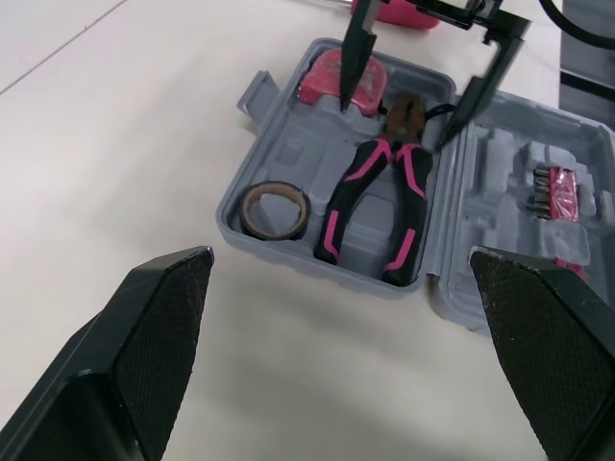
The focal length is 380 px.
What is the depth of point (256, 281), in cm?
21.1
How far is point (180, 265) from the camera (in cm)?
7.9
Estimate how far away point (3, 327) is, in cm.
18.7
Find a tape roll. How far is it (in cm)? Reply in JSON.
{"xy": [274, 187], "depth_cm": 23.4}
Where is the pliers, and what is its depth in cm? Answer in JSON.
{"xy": [396, 146], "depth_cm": 25.5}
